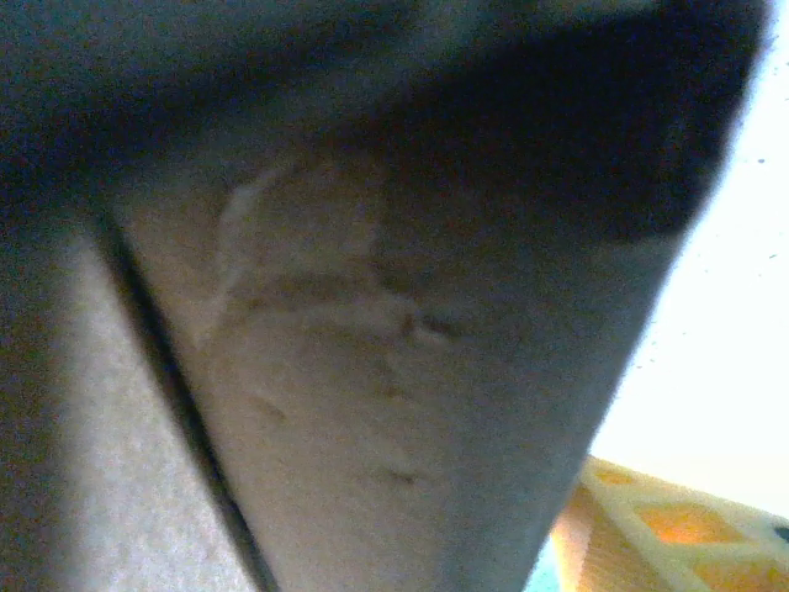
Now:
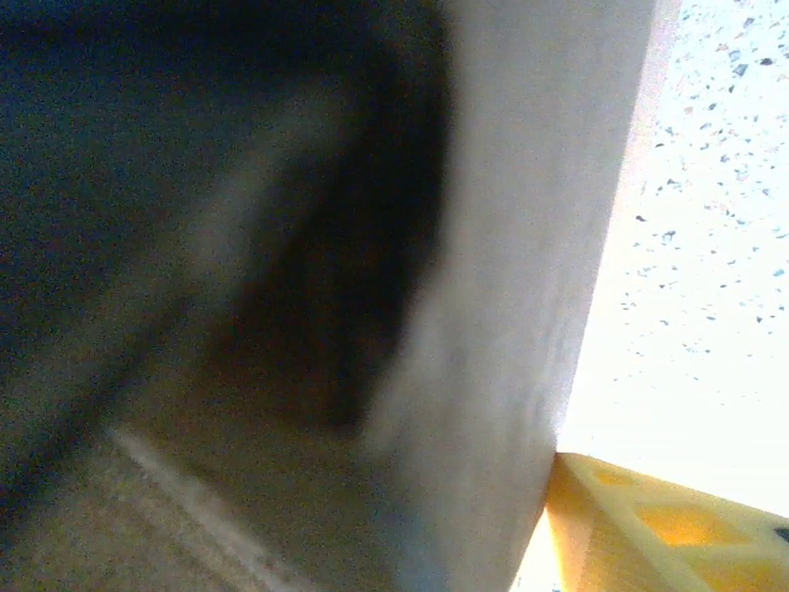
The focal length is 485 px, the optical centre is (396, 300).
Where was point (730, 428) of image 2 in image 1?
[611, 426]
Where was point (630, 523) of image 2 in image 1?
on the gripper
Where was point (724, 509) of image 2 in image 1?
on the gripper
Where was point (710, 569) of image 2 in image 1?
on the gripper
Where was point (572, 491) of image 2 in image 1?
on the gripper
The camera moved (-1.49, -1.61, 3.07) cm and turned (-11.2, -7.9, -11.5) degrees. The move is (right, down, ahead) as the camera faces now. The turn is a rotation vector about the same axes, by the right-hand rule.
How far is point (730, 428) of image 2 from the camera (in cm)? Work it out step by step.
Match in image 1: (611, 426)
Lens distortion: small
With the camera's turn undone = (611, 426) rotated by (11.2, 7.9, 11.5) degrees = (664, 382)
Parallax in x = 664 - 730 = -66 px
Pixels from centre = 664 - 396 = 268 px
Depth = (focal length · move right - pixels from centre · move ahead) / parallax = (485 · (-1.49) - 268 · 3.07) / (-66) = (-722.65 - 822.76) / (-66) = -1545.41 / (-66) = 23.4 cm
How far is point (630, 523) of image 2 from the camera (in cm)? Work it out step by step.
Match in image 1: it moves with the camera, so can't triangulate
Depth ≈ 6.4 cm
